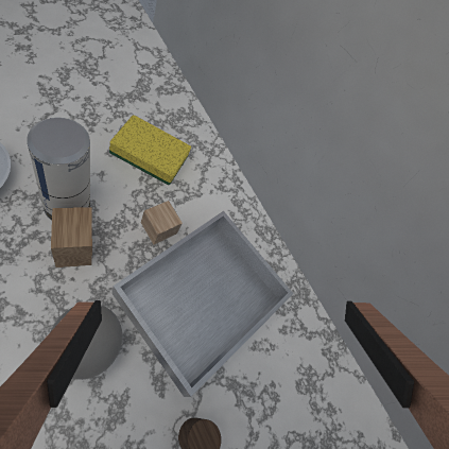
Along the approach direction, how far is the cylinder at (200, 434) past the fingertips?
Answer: 14.9 cm
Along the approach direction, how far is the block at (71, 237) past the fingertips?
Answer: 22.2 cm
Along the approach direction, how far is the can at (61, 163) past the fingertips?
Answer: 19.7 cm
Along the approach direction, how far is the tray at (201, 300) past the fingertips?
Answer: 26.4 cm
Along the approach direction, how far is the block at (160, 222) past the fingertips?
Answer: 28.6 cm
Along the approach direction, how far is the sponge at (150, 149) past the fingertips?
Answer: 36.4 cm
